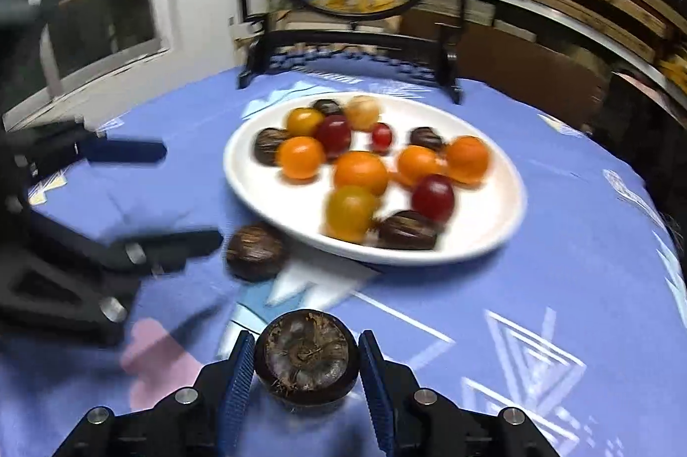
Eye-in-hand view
1. If you stuck a marker halfway between the small orange fruit seen at (301, 155) and the red fruit seen at (431, 199), which side of the marker would the red fruit seen at (431, 199) be on, right or left?
right
2. Assuming the lens faces north, is the red fruit seen at (431, 199) east or west of the small orange fruit seen at (301, 155)?
east
3. Mirror this picture across its vertical midline: is the white plate seen at (489, 213) now right or left of centre?
left
